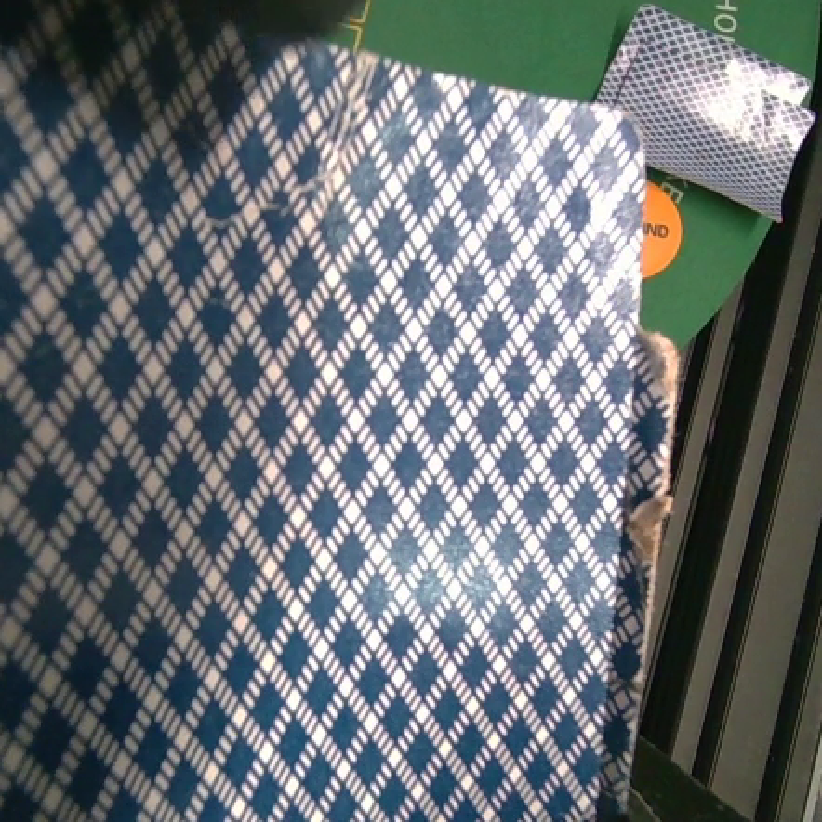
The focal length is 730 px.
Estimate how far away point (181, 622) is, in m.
0.046
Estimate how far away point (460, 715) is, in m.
0.053
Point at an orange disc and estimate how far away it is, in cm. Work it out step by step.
Pixel: (661, 225)
Edge pixels: (661, 273), (664, 193)
Span in the image = √((664 − 661)² + (273 − 193)²) = 80 px
Real span ≈ 3.6 cm
Depth = focal length × real span / span in the image = 730 × 3.6 / 80 = 32.9 cm
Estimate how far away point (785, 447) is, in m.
0.312
